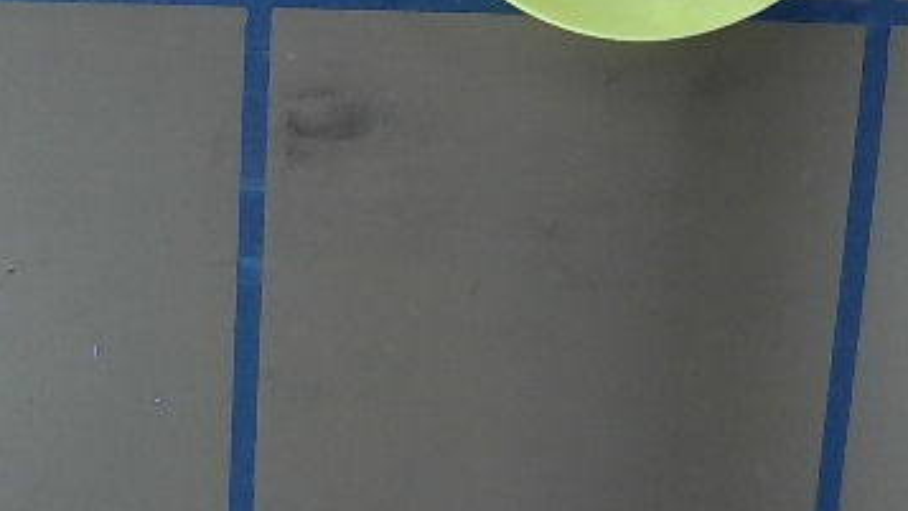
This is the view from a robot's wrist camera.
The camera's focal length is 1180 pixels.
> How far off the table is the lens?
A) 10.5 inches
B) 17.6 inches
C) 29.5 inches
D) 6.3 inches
B
